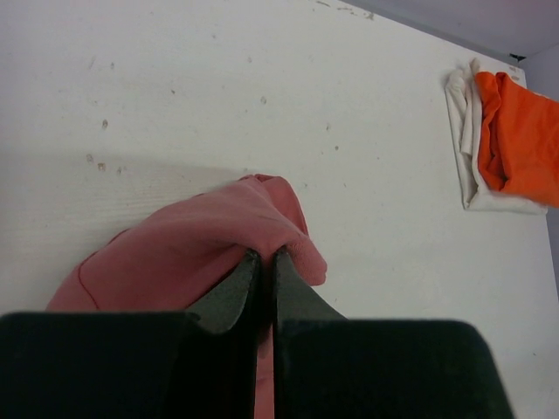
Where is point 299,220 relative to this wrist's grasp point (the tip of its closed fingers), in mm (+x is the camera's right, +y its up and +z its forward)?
(22, 16, 198)

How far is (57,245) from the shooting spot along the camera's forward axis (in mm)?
266

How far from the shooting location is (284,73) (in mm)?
397

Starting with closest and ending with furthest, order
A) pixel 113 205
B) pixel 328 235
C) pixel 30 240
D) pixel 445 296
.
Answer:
pixel 30 240
pixel 113 205
pixel 328 235
pixel 445 296

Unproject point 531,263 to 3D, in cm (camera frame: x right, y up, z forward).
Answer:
(46.4, -9.6, 63.4)

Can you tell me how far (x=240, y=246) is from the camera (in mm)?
154

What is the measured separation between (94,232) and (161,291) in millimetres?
120

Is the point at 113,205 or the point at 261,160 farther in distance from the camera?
the point at 261,160

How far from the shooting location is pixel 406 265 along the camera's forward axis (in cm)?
46.2

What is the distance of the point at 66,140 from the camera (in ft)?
0.909

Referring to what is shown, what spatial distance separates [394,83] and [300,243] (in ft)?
1.395

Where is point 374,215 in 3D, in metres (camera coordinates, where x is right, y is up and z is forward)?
(0.116, -0.004, 0.442)

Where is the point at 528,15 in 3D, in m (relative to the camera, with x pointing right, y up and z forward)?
(0.420, 0.340, 0.582)

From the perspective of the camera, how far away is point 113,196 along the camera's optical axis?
290 millimetres

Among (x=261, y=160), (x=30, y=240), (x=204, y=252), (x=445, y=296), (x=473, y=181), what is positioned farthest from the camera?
(x=473, y=181)

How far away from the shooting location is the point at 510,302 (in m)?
0.583

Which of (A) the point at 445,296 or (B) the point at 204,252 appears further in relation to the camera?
(A) the point at 445,296

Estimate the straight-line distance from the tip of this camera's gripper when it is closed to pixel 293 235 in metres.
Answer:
0.019

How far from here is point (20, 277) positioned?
0.826 feet

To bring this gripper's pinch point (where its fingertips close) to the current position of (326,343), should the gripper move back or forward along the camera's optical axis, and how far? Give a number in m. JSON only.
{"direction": "back", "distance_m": 0.116}

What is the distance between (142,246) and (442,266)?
0.436 m

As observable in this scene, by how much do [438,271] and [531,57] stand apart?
58.5 cm

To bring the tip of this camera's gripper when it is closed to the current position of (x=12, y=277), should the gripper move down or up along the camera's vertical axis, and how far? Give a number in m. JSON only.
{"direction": "down", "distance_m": 0.024}

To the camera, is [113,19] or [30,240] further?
[113,19]

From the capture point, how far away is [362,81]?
18.14 inches

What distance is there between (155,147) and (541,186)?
1.964 ft

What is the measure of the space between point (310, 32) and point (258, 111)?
140mm
